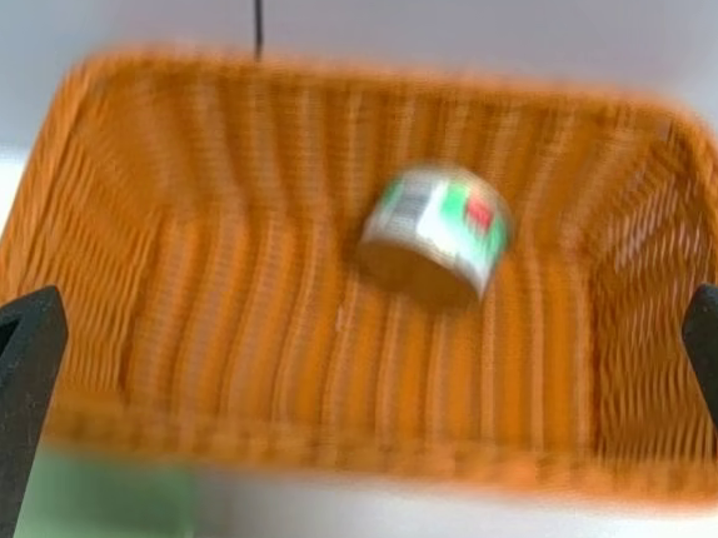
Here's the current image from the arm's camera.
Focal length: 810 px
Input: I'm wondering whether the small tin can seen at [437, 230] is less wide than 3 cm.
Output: no
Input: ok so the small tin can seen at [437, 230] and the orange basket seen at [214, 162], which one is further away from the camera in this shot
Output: orange basket
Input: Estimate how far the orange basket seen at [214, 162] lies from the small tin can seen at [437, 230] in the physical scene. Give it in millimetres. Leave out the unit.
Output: 126
